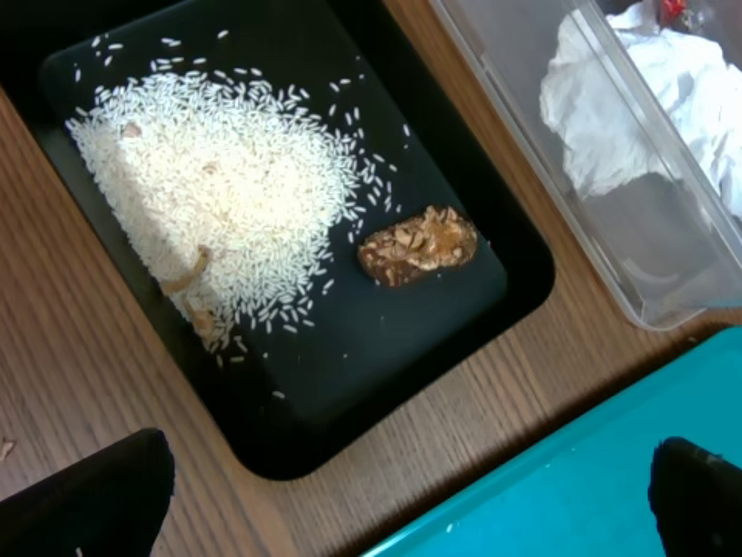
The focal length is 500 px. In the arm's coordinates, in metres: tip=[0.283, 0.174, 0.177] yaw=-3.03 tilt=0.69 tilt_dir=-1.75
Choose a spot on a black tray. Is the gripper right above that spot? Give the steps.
Black tray: at (521, 287)
Going straight down, the gripper lands at: (333, 409)
Error right in the image ≈ 0.103 m
Error up in the image ≈ 0.069 m
Image right, in the arm's axes = (cos(yaw), sin(yaw)) = (cos(-3.03), sin(-3.03)) = (-0.994, -0.111)
Image up, in the arm's axes = (-sin(yaw), cos(yaw)) = (0.111, -0.994)
Move = error right × image right + error up × image up = 0.103 × (-0.994, -0.111) + 0.069 × (0.111, -0.994) = (-0.095, -0.080) m
Target = tip + move = (0.283, 0.174) + (-0.095, -0.080) = (0.188, 0.094) m
Length of the move = √((-0.095)² + (-0.080)²) = 0.124 m
Lined up (within 0.02 m)? 0.124 ≥ 0.02, so no
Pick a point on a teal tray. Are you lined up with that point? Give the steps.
Teal tray: at (722, 418)
Going straight down, the gripper lands at: (333, 409)
Error right in the image ≈ 0.243 m
Error up in the image ≈ -0.006 m
Image right, in the arm's axes = (cos(yaw), sin(yaw)) = (cos(-3.03), sin(-3.03)) = (-0.994, -0.111)
Image up, in the arm's axes = (-sin(yaw), cos(yaw)) = (0.111, -0.994)
Move = error right × image right + error up × image up = 0.243 × (-0.994, -0.111) + (-0.006) × (0.111, -0.994) = (-0.242, -0.021) m
Target = tip + move = (0.283, 0.174) + (-0.242, -0.021) = (0.041, 0.153) m
Length of the move = √((-0.242)² + (-0.021)²) = 0.243 m
Lined up (within 0.02 m)? 0.243 ≥ 0.02, so no
